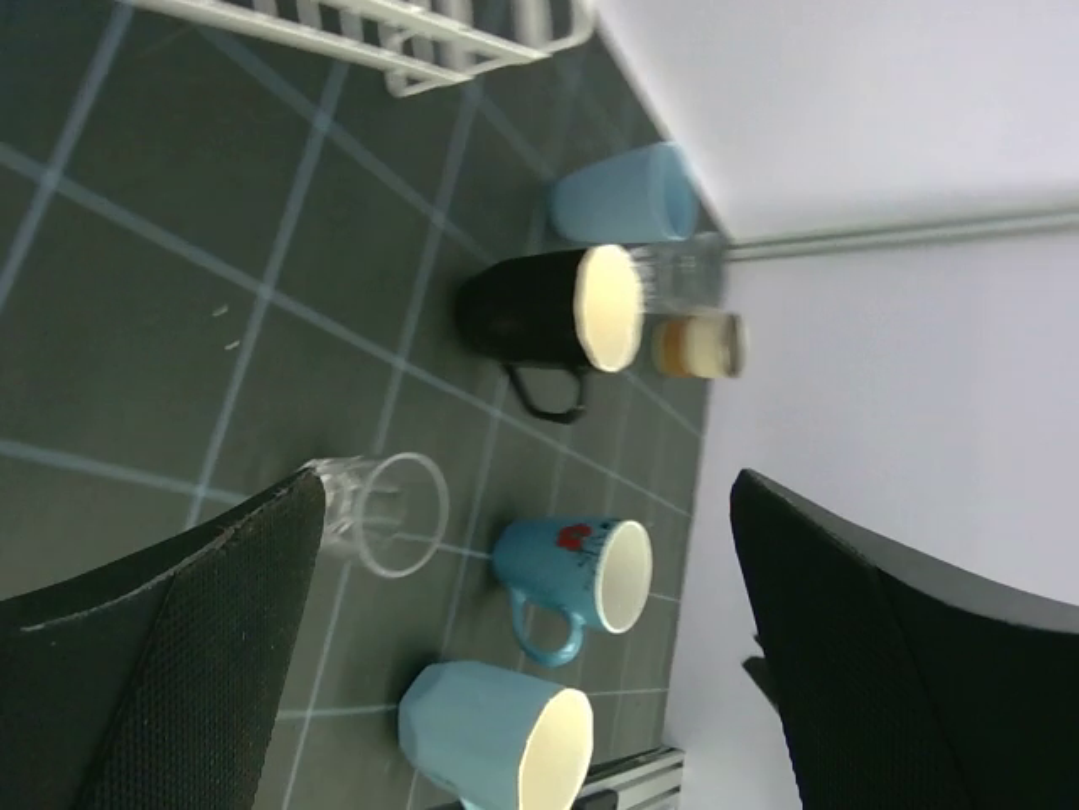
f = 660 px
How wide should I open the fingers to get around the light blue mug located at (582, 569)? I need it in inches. Close to 4.2 inches.
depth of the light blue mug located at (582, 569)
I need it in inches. Close to 18.0 inches.
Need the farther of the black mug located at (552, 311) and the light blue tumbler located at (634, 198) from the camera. The light blue tumbler, by depth.
